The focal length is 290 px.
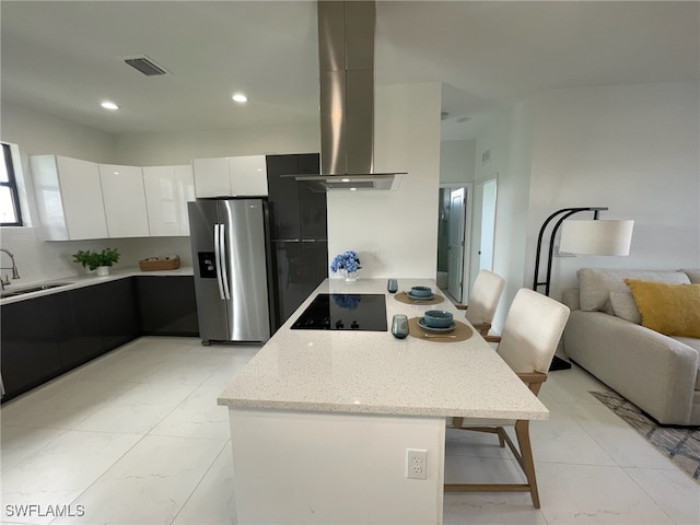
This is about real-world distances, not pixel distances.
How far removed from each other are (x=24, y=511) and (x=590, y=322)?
410cm

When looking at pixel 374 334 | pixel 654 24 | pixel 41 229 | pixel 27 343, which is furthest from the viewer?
pixel 41 229

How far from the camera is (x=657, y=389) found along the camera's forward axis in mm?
1990

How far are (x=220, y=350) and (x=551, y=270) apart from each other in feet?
12.4

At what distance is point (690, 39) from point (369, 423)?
328 cm

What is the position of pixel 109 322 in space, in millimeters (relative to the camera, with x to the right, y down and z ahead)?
(-2706, 672, 3273)

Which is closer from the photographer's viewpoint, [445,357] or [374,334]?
[445,357]

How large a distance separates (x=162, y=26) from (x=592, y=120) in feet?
11.9

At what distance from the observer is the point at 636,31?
75.3 inches

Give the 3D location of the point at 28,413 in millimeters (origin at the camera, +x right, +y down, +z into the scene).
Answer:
(-2493, 1177, 2256)

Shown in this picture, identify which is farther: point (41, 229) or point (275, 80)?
point (41, 229)

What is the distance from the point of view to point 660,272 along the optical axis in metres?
2.70

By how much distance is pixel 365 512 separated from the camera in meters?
1.05

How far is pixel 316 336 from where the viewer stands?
4.94ft

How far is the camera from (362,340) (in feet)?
4.73

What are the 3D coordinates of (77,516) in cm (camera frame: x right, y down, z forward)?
(-139, 129, 148)

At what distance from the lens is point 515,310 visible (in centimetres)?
170

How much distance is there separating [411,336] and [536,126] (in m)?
2.68

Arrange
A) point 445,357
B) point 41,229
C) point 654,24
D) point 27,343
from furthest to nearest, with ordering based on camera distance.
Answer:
1. point 41,229
2. point 27,343
3. point 654,24
4. point 445,357

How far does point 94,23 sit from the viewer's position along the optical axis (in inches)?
69.8

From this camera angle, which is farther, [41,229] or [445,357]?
[41,229]

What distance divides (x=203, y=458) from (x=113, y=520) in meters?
0.46

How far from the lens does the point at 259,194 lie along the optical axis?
3.41m
